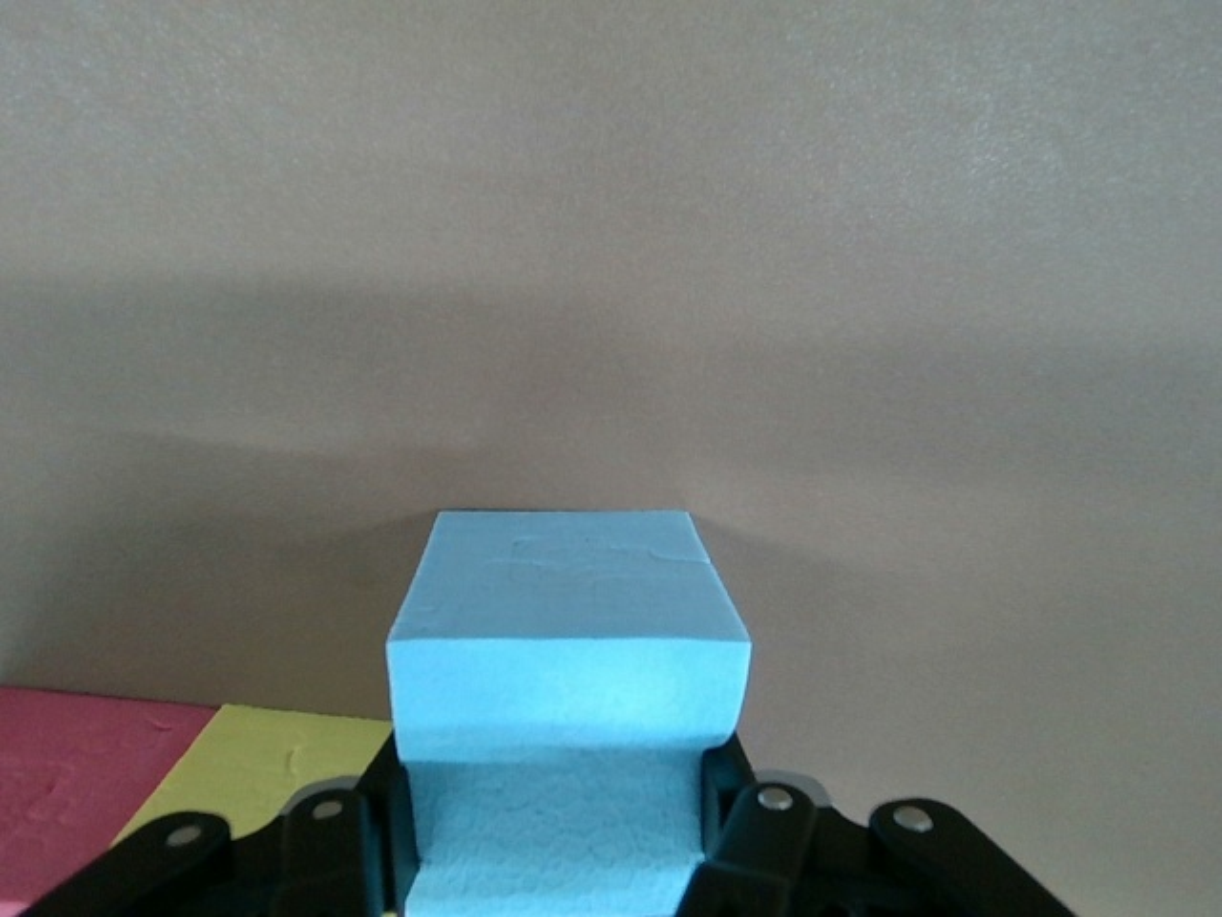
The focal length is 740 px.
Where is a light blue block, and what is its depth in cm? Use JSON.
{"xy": [569, 648], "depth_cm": 11.8}
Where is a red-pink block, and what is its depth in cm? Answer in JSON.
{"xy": [83, 759], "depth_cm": 17.0}
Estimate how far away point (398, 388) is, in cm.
16.6
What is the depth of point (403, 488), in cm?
17.3
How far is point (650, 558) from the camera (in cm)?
14.9
